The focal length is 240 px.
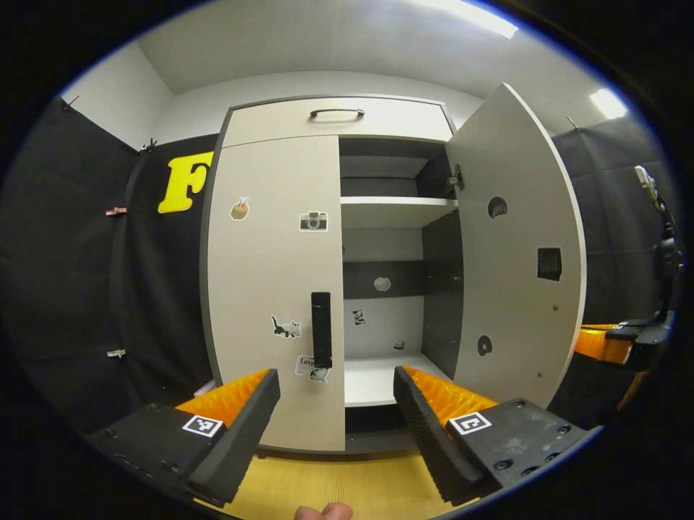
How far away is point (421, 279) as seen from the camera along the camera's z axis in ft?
2.382

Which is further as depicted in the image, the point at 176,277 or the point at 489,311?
the point at 176,277

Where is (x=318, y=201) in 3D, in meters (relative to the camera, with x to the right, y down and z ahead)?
(-0.051, -0.120, 0.406)

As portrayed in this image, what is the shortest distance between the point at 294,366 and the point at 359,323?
36.3 cm

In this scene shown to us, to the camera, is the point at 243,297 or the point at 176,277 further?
the point at 176,277

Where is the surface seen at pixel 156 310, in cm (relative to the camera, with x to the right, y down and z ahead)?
(-81.6, 24.4, 72.5)

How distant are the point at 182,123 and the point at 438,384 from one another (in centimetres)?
154.8

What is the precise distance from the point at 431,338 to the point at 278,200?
588 mm

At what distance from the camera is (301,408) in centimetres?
38.2

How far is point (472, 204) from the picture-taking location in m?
0.370

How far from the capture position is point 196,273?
0.779m

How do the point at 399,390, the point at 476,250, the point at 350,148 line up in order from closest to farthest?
1. the point at 399,390
2. the point at 476,250
3. the point at 350,148

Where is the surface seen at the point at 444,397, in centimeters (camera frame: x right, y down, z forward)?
(5.4, 8.2, 9.5)

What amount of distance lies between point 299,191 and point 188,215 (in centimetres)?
68.2

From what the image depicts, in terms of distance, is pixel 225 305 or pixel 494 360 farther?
pixel 225 305

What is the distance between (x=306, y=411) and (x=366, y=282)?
1.528 feet

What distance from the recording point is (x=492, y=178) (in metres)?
0.293

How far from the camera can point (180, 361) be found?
28.95 inches

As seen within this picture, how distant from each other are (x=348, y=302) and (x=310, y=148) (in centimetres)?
51.8

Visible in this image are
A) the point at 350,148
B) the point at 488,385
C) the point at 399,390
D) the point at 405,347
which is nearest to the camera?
the point at 399,390

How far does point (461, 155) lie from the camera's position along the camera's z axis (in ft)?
1.230

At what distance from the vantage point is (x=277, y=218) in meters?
0.400

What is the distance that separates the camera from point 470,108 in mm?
1221
